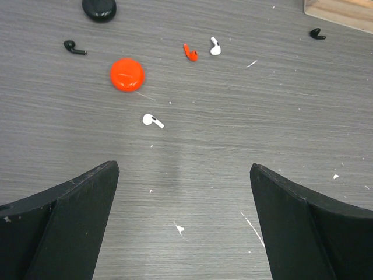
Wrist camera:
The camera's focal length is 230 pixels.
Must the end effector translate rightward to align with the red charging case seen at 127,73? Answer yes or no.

no

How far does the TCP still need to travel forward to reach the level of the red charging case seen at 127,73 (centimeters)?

19.8

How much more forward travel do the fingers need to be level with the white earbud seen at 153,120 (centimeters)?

15.1

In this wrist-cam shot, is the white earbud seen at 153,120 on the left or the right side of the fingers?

left

